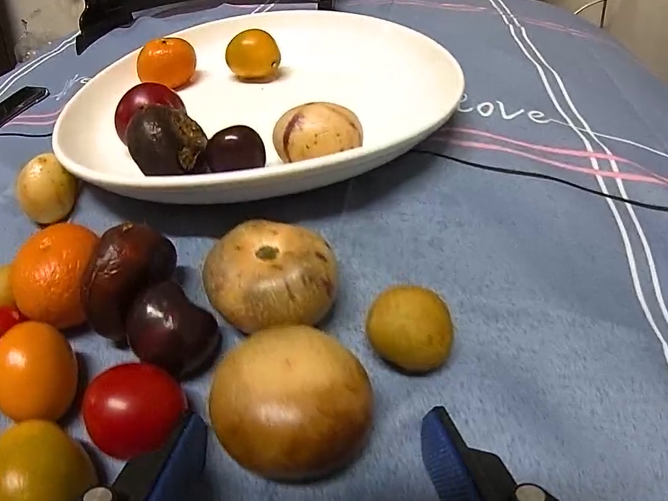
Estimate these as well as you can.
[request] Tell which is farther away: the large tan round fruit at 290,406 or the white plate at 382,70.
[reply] the white plate
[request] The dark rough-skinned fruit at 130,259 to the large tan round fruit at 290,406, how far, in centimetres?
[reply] 7.2 centimetres
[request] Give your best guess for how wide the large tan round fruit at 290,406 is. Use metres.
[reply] 0.044 metres
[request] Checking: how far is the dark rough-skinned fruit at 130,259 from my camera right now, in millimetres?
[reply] 123 millimetres
